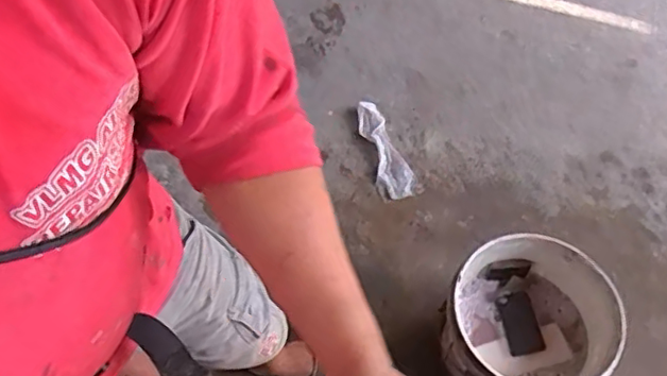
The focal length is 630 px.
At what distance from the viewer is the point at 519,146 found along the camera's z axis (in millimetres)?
1654

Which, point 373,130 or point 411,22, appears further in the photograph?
point 411,22

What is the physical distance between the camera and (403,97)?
172.2 centimetres

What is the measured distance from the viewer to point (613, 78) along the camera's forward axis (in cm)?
173.0

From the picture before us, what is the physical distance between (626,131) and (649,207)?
0.222m

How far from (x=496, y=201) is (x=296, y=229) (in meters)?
1.212

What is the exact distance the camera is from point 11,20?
22.5 cm

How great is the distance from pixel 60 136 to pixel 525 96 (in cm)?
164.2

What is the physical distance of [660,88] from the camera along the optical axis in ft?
5.653

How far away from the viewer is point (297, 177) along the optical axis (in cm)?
45.4

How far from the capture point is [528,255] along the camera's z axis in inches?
49.33

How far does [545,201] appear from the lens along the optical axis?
1.573 metres

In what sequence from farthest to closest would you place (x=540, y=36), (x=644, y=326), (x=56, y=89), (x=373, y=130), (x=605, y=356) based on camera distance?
(x=540, y=36) → (x=373, y=130) → (x=644, y=326) → (x=605, y=356) → (x=56, y=89)

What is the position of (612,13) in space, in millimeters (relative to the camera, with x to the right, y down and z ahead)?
(813, -510, 1837)

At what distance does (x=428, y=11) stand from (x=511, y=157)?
1.739 feet

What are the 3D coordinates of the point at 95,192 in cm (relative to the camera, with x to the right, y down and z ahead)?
(-12.4, 0.2, 32.9)

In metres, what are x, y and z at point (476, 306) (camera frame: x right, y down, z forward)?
(0.287, 0.238, 1.265)

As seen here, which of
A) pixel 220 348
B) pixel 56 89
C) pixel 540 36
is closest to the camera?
pixel 56 89

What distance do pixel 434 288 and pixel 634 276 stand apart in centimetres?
46.9

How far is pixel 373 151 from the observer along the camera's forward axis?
5.355 ft

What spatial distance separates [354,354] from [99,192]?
7.78 inches

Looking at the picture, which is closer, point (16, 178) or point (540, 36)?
point (16, 178)

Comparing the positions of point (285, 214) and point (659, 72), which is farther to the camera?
point (659, 72)
